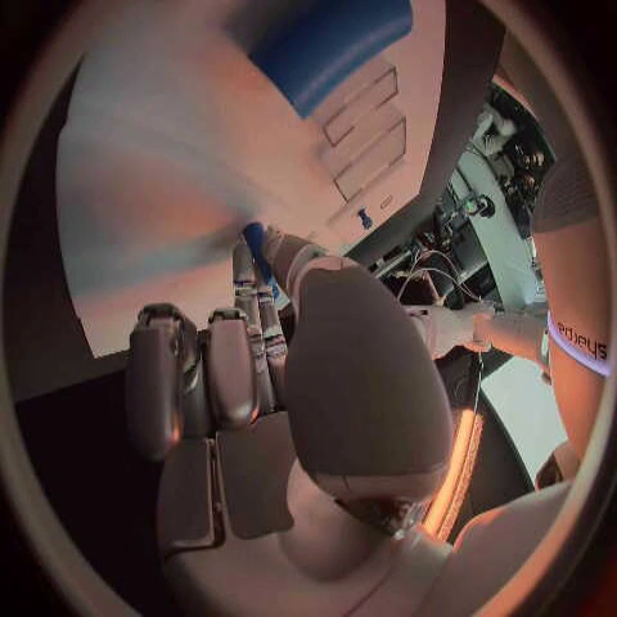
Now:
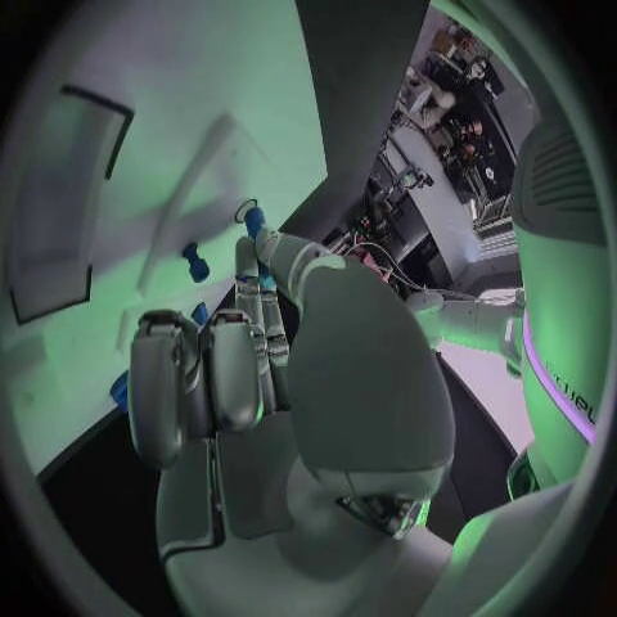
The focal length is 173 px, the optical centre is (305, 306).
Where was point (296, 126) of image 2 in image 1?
[416, 164]
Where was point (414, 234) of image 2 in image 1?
[474, 263]
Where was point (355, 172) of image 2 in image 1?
[432, 194]
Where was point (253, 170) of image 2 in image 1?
[396, 182]
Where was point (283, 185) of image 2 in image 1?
[399, 194]
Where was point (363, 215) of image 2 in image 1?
[430, 231]
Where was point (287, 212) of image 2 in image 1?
[392, 212]
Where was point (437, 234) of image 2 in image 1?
[496, 269]
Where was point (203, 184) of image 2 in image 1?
[383, 181]
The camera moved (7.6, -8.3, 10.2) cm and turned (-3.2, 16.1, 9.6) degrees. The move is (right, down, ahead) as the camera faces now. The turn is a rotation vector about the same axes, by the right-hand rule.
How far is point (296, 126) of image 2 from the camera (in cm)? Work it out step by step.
In image 1: (416, 164)
Lens distortion: too large to triangulate
Depth by eye ≈ 9.8 cm
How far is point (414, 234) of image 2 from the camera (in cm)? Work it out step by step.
In image 1: (474, 263)
Lens distortion: too large to triangulate
Depth by eye ≈ 121.8 cm
